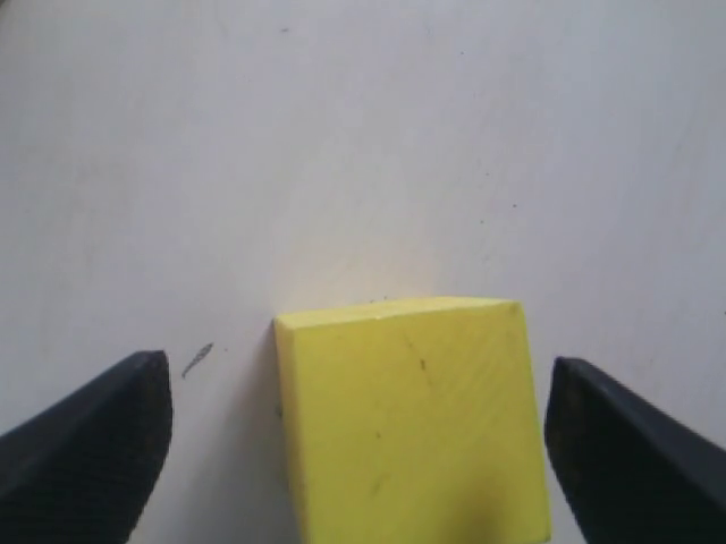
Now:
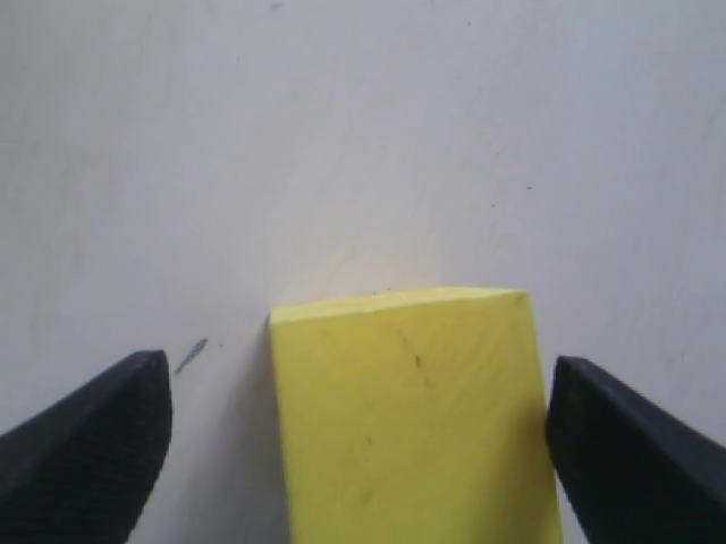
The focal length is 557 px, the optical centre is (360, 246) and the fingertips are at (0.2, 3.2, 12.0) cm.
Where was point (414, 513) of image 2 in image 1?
[419, 503]
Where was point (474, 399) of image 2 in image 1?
[473, 401]
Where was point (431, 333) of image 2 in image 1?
[435, 339]
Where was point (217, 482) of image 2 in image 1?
[220, 480]
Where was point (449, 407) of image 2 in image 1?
[451, 407]
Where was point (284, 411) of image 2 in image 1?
[298, 409]
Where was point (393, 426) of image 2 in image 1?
[399, 423]
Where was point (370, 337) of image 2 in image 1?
[380, 341]
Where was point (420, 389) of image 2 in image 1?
[424, 390]
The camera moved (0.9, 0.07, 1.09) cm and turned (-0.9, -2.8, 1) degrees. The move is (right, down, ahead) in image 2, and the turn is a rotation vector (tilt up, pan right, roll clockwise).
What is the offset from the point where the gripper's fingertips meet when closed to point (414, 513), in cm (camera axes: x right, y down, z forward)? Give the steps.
In image 1: (419, 503)
Lens distortion: small
With the camera's turn undone = (419, 503) rotated by (0.9, 2.8, -1) degrees = (451, 493)
Parallax in x = 451 - 414 = 37 px
Pixels from centre = 451 - 360 = 91 px
Depth = (focal length * move right - pixels from centre * move ahead) / parallax = (557 * 0.9 - 91 * 1.09) / 37 = (501.3 - 99.19) / 37 = 402.11 / 37 = 10.9 cm
Right of the camera = (x - centre x) * depth / focal length = (414 - 360) * 10.9 / 557 = 1.1 cm
Down from the camera = (y - centre y) * depth / focal length = (513 - 246) * 10.9 / 557 = 5.2 cm
From the fingertips = (right, down, depth) - fingertips = (1.1, 5.2, 10.9) - (0.2, 3.2, 12.0) = (0.9, 2.0, -1.1) cm
Between the fingers? maybe
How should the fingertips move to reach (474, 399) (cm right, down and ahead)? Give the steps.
In image 1: (473, 401)
Lens distortion: small
With the camera's turn undone = (473, 401) rotated by (0.9, 2.8, -1) degrees = (504, 391)
Parallax in x = 504 - 474 = 30 px
Pixels from centre = 504 - 360 = 144 px
Depth = (focal length * move right - pixels from centre * move ahead) / parallax = (557 * 0.9 - 144 * 1.09) / 30 = (501.3 - 156.96) / 30 = 344.34 / 30 = 11.5 cm
Right of the camera = (x - centre x) * depth / focal length = (474 - 360) * 11.5 / 557 = 2.4 cm
Down from the camera = (y - centre y) * depth / focal length = (399 - 246) * 11.5 / 557 = 3.2 cm
From the fingertips = (right, down, depth) - fingertips = (2.4, 3.2, 11.5) - (0.2, 3.2, 12.0) = (2.2, 0.0, -0.5) cm
Between the fingers? maybe
